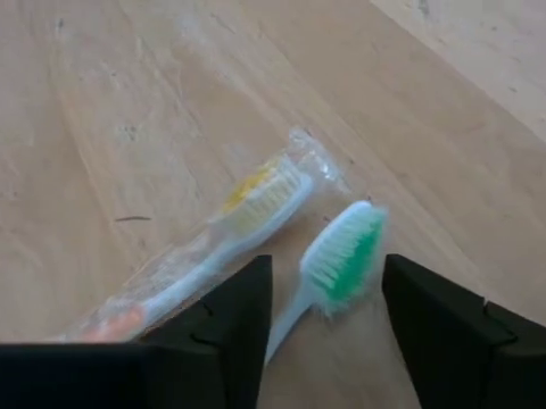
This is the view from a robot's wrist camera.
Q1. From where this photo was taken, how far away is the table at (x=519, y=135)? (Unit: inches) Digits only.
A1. 4.1

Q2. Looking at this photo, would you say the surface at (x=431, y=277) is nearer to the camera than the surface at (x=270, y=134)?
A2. Yep.

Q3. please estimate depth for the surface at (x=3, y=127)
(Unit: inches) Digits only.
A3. 5.6

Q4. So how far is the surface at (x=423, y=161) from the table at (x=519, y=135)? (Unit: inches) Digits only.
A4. 1.2

